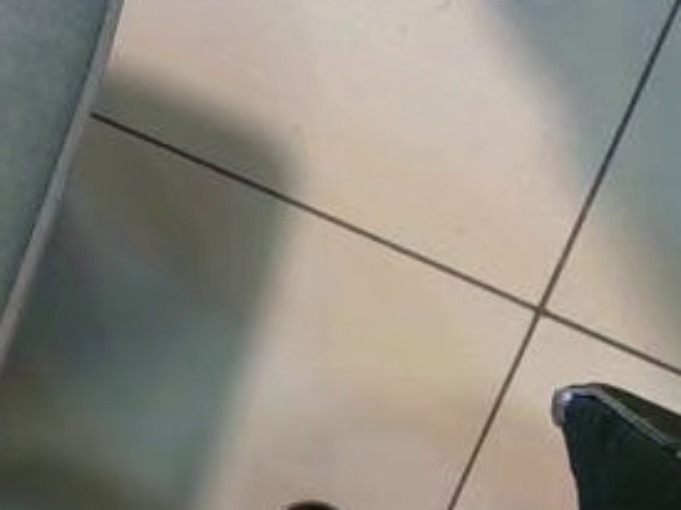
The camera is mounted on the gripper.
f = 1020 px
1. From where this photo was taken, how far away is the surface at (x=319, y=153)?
28.6in
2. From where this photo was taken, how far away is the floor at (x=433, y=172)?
28.7in
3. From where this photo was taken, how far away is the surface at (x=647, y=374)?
27.9in
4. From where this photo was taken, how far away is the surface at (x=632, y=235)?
28.6in
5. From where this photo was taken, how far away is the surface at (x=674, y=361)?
28.0in
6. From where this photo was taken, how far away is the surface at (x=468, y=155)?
28.9in
